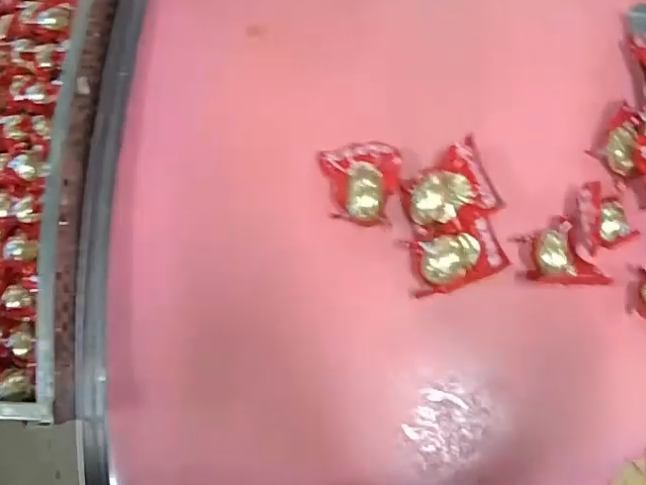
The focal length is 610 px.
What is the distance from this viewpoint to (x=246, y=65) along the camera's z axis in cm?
78.7

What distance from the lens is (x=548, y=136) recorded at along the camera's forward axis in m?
0.743

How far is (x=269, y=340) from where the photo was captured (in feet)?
2.253

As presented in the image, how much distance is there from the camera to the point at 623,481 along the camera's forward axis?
2.037 feet

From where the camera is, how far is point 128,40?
2.588 feet

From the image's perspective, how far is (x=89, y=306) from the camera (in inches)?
27.47

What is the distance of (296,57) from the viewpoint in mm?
785

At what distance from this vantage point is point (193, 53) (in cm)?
79.0
